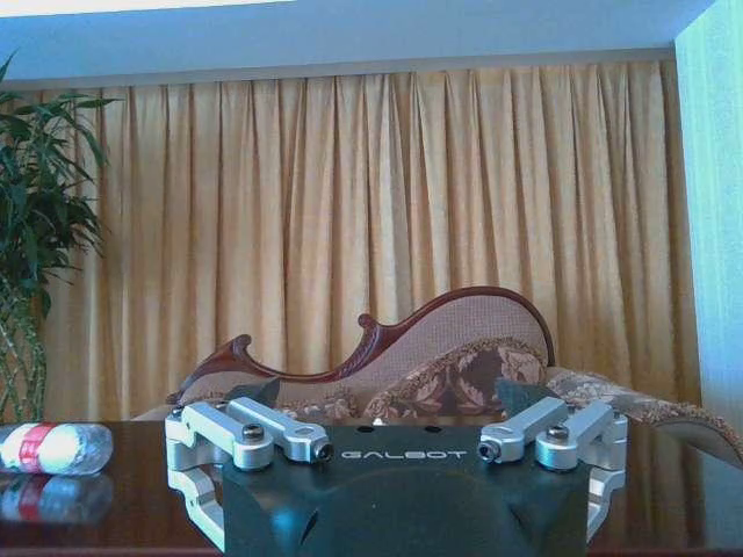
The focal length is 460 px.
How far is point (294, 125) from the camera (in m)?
2.659
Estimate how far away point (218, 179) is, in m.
2.658
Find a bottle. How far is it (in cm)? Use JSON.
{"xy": [52, 448], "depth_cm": 58.2}
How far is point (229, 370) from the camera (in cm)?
202.7
